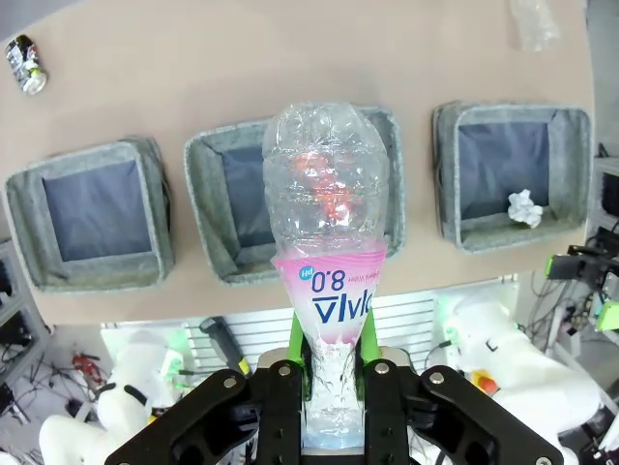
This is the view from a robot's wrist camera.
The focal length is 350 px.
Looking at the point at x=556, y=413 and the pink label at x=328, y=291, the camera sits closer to the pink label at x=328, y=291.
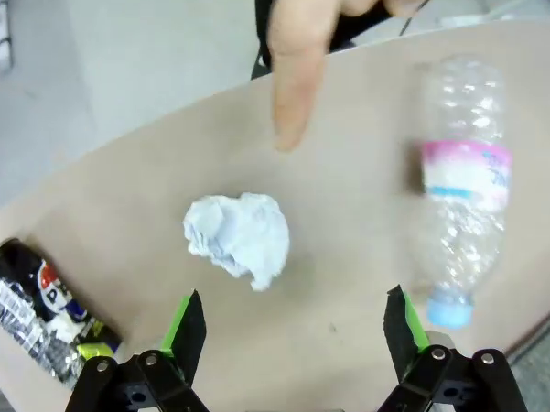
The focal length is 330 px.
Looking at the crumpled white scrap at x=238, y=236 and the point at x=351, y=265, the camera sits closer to the crumpled white scrap at x=238, y=236.
